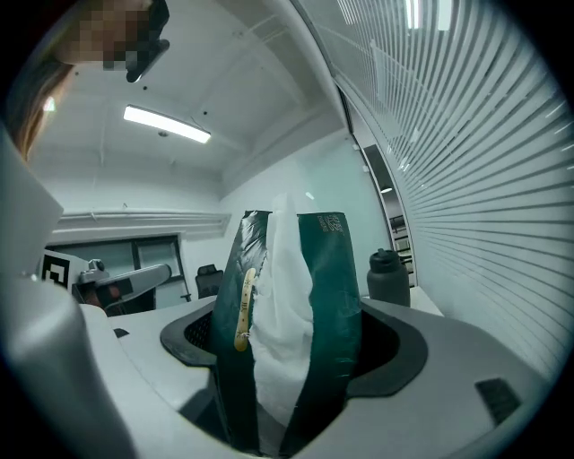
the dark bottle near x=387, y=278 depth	1.1 ft.
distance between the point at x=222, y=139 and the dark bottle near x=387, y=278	10.1 ft.
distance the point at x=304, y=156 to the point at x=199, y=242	9.3 ft.
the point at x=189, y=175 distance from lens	8.9 ft.
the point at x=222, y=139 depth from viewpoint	7.2 ft.
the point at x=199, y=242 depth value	9.1 ft.
